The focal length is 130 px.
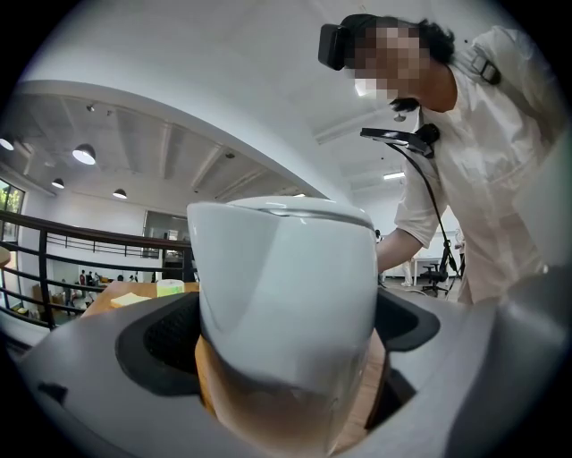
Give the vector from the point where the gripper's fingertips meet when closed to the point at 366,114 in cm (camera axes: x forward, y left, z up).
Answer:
(182.7, -152.9, 227.7)

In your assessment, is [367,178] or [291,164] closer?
[291,164]

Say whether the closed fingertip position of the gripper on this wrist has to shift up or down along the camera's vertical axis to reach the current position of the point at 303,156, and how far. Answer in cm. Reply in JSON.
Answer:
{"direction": "up", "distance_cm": 142.2}

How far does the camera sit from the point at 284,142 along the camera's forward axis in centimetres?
195.1

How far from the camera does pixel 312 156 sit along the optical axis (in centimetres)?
259.2

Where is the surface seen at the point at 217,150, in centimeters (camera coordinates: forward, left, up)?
(330.9, 201.5, 225.1)

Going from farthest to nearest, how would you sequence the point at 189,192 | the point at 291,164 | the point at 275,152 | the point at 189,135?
the point at 189,192
the point at 189,135
the point at 291,164
the point at 275,152

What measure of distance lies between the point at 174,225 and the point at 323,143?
6451 mm

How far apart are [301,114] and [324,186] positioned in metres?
1.629

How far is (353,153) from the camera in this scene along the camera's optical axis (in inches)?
124.00

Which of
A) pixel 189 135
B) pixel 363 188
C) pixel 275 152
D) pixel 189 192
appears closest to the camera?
pixel 275 152

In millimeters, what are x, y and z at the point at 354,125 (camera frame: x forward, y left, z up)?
(2262, -1397, 2175)

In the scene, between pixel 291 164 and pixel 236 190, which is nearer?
pixel 291 164

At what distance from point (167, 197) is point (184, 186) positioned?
924mm

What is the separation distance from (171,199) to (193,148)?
9.703ft

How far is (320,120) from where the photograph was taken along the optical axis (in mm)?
2385

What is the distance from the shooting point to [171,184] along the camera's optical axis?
474.4 cm

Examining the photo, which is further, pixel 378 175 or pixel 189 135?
pixel 378 175

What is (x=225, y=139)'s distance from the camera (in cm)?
129.7

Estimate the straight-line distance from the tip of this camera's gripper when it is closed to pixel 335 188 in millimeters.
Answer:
3744

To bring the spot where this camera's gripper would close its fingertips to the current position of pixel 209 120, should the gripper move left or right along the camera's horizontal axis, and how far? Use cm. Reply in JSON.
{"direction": "left", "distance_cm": 81.2}

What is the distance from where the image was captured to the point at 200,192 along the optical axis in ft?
19.018

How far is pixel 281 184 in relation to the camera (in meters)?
5.090

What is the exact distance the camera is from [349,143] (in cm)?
284.8

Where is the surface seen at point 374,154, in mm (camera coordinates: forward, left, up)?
(2993, -2339, 2011)

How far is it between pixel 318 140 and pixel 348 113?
2.931 ft

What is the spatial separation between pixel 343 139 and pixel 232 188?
449.2cm
